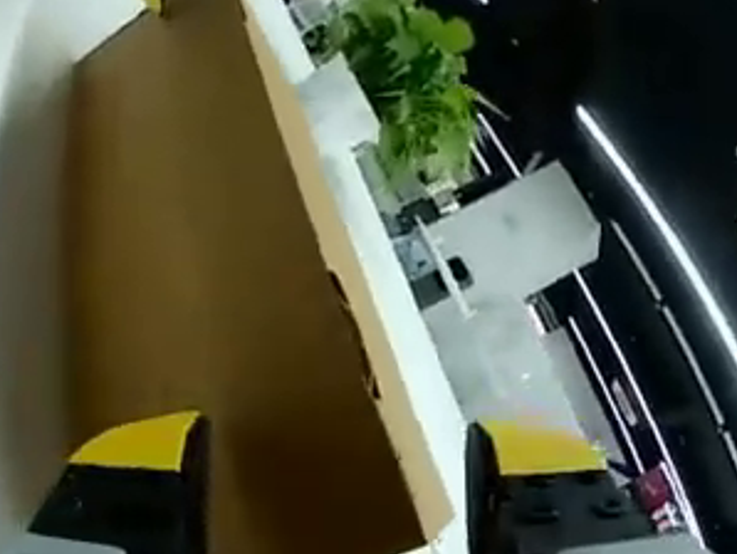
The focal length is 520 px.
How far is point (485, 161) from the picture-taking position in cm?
558.0

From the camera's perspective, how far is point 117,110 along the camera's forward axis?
0.719 feet

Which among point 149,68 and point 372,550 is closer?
point 372,550

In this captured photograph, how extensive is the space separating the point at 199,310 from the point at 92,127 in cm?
13.2

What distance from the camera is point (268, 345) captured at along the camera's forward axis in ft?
0.481

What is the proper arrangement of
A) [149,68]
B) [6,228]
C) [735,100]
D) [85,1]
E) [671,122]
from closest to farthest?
[6,228]
[149,68]
[85,1]
[735,100]
[671,122]

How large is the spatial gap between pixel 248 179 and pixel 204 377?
0.069m

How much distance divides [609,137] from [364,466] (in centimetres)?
445.0

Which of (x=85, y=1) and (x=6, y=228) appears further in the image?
(x=85, y=1)

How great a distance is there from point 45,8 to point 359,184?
106.9cm

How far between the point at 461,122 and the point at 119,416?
77.8 cm

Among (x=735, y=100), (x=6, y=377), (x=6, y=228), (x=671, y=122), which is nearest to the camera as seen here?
(x=6, y=377)

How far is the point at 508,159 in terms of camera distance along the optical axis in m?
5.513

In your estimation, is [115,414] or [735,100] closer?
[115,414]

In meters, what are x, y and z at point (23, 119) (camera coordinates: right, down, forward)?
(-0.162, -0.069, 0.198)

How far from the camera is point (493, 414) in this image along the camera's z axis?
1.219m

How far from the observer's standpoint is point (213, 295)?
0.161 meters

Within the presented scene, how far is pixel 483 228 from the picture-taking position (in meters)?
5.497

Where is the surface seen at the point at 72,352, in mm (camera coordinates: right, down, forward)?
(-112, 33, 178)

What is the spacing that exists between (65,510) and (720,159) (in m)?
3.382

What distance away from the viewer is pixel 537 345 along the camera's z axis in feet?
4.222

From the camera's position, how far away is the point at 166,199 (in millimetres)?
185

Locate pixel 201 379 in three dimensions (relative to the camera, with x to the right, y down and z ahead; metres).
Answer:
(-0.050, 0.032, 0.151)
